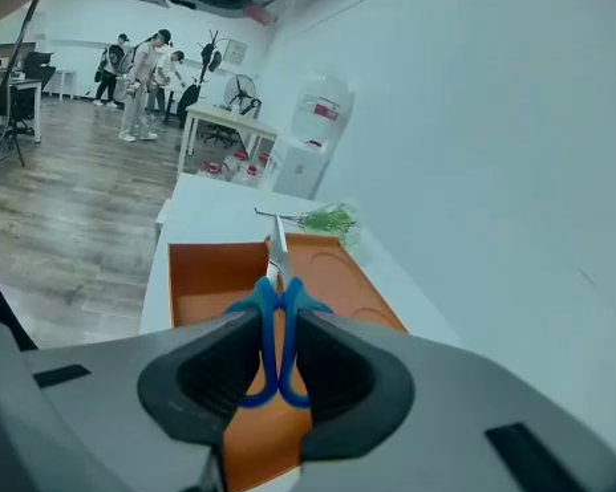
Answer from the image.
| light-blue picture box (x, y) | not visible |
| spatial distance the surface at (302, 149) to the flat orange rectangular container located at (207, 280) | 1.07m |
